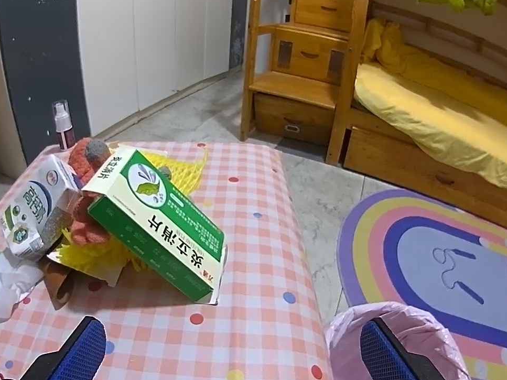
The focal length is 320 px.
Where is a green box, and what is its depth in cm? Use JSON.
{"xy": [139, 206], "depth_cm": 26.9}
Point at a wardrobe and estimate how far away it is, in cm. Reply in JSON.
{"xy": [150, 5], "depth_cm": 137.1}
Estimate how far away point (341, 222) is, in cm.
110.5
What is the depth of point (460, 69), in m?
1.823
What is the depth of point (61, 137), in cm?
53.5
